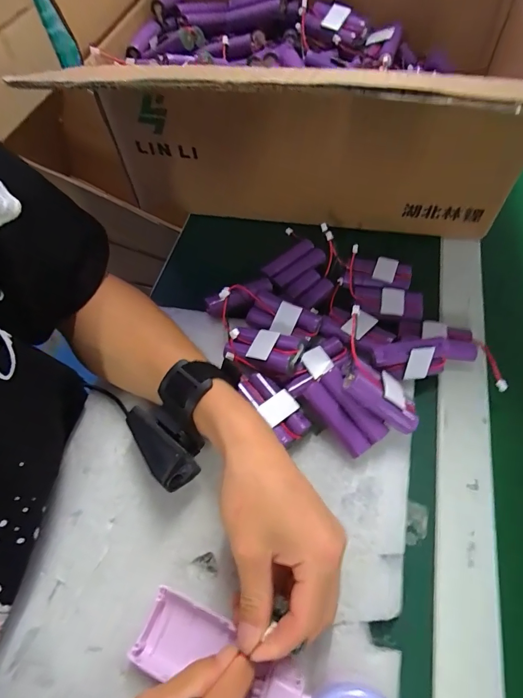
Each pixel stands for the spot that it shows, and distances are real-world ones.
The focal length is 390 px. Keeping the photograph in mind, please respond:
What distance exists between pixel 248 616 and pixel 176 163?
41.0 cm

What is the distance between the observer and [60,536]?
0.284 m

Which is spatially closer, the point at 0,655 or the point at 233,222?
the point at 0,655

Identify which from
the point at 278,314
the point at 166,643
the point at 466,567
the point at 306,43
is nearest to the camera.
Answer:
the point at 166,643

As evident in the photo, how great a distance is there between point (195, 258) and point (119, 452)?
0.255 m

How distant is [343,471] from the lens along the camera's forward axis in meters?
0.306

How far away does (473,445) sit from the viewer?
31.8 centimetres

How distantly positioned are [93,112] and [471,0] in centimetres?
67.1

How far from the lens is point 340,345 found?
1.134ft

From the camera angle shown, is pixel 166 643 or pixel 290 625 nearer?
pixel 290 625

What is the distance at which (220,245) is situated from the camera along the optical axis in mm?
468

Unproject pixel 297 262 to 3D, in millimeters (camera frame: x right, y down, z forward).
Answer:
(38, -91, 405)

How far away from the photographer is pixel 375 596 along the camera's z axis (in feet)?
0.853

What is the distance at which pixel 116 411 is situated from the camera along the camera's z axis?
1.128 feet

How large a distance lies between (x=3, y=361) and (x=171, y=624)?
7.89 inches

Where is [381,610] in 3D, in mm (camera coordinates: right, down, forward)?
(80, 174, 256)

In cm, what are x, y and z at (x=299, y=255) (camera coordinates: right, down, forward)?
(4.1, -10.0, 41.2)

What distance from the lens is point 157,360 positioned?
0.300m

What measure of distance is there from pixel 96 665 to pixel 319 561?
0.559 ft

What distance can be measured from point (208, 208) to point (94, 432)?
11.25 inches

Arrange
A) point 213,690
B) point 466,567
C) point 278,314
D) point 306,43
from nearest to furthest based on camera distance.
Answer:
point 213,690 < point 466,567 < point 278,314 < point 306,43

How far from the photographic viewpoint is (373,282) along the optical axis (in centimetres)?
39.4

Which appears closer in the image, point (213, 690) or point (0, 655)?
point (213, 690)
